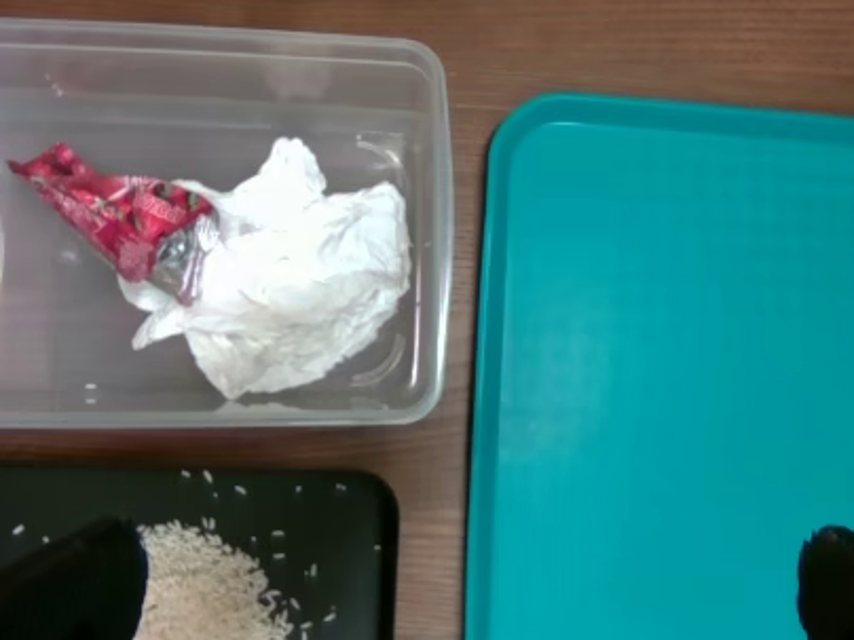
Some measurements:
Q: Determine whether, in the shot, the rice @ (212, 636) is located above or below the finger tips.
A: below
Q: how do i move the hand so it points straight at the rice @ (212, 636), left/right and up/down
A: 5.9 in left and 10.4 in down
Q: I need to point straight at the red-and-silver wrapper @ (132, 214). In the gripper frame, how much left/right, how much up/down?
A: 7.2 in left and 1.6 in down
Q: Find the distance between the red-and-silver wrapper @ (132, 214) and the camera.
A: 14.2 in
